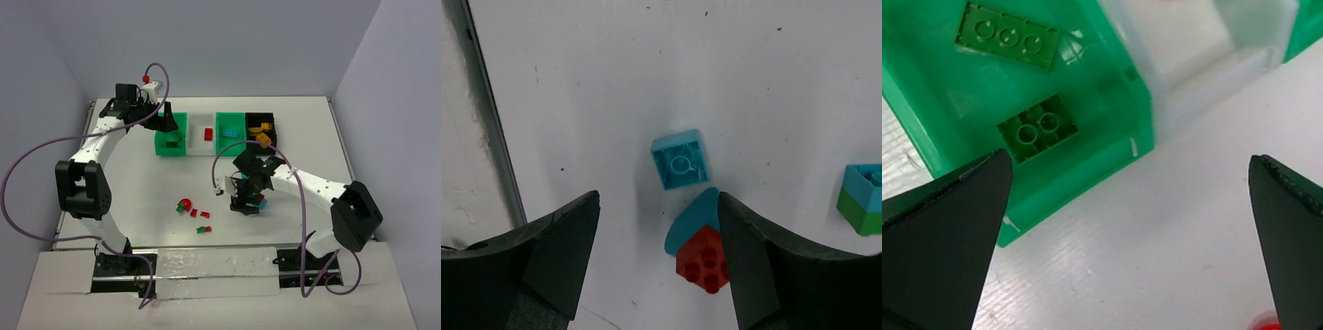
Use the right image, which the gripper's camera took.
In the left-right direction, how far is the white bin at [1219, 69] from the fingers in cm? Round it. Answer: From here, 6 centimetres to the right.
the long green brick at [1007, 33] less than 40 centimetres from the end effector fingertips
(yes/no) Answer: Yes.
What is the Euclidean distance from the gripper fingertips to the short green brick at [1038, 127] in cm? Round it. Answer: The fingertips are 15 centimetres from the short green brick at [1038, 127].
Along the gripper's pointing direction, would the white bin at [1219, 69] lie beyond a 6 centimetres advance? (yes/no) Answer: Yes.
